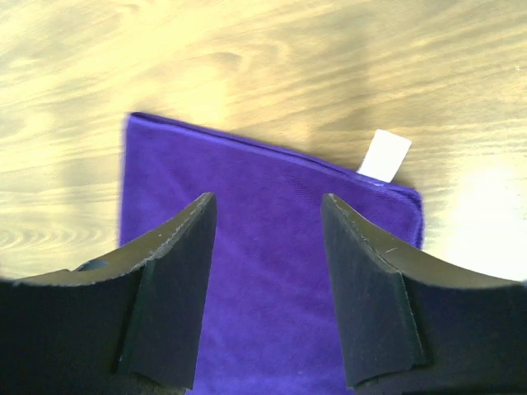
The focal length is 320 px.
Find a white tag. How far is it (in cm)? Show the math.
Pixel: (389, 148)
Endpoints: (374, 178), (395, 134)
Apparent span = sqrt((395 - 374)^2 + (178 - 134)^2) = 49 px
Real span: about 3.4 cm
Distance from the camera = focal length * real span / apparent span = 320 * 3.4 / 49 = 22.2 cm
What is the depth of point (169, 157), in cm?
31.4
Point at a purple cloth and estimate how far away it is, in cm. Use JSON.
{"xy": [269, 336], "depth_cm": 28.6}
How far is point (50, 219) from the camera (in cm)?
39.8
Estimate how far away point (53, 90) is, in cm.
38.1
